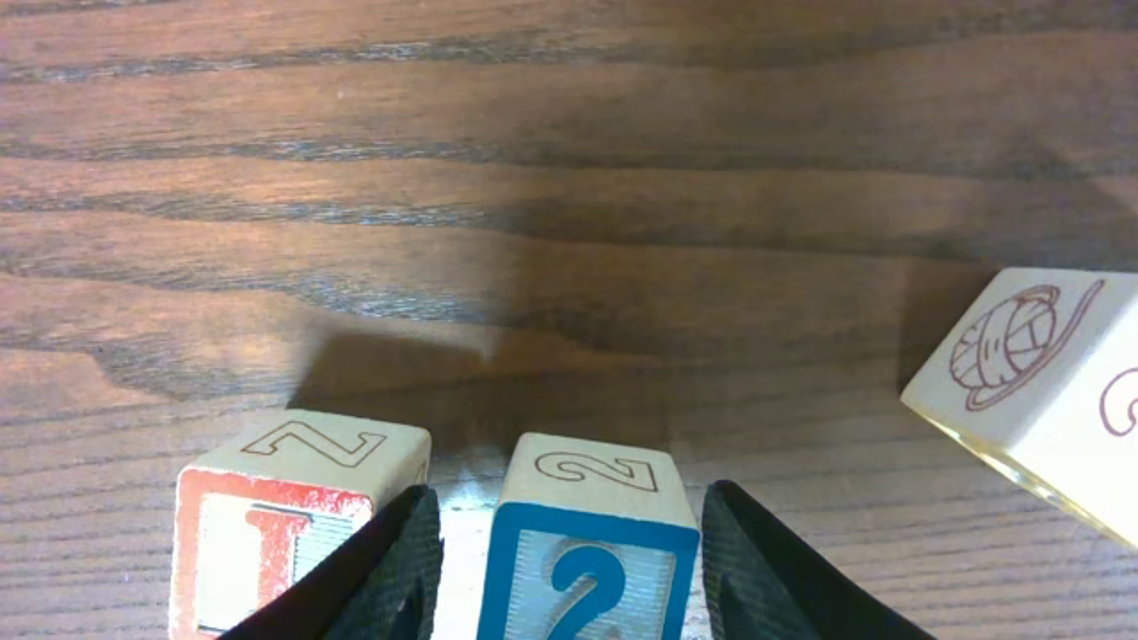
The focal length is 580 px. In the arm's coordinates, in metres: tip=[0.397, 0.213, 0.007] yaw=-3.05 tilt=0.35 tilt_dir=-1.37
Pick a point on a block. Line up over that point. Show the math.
Block: pixel (594, 534)
Going straight down, the gripper lands at: (562, 529)
Error right in the image ≈ 0.006 m
Error up in the image ≈ 0.006 m
Image right, in the arm's axes = (cos(yaw), sin(yaw)) = (cos(-3.05), sin(-3.05)) = (-0.996, -0.091)
Image up, in the arm's axes = (-sin(yaw), cos(yaw)) = (0.091, -0.996)
Move = error right · image right + error up · image up = 0.006 · (-0.996, -0.091) + 0.006 · (0.091, -0.996) = (-0.005, -0.007) m
New position = tip + move = (0.397, 0.213) + (-0.005, -0.007) = (0.392, 0.206) m
Distance to move = √((-0.005)² + (-0.007)²) = 0.009 m
Lined up to begin with (within 0.02 m)? 0.009 < 0.02, so yes
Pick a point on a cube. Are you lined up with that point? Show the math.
Cube: pixel (1025, 384)
Going straight down, the gripper lands at: (562, 529)
Error right in the image ≈ 0.067 m
Error up in the image ≈ 0.027 m
Image right, in the arm's axes = (cos(yaw), sin(yaw)) = (cos(-3.05), sin(-3.05)) = (-0.996, -0.091)
Image up, in the arm's axes = (-sin(yaw), cos(yaw)) = (0.091, -0.996)
Move = error right · image right + error up · image up = 0.067 · (-0.996, -0.091) + 0.027 · (0.091, -0.996) = (-0.064, -0.033) m
New position = tip + move = (0.397, 0.213) + (-0.064, -0.033) = (0.333, 0.180) m
Distance to move = √((-0.064)² + (-0.033)²) = 0.072 m
Lined up (within 0.02 m)? 0.072 ≥ 0.02, so no
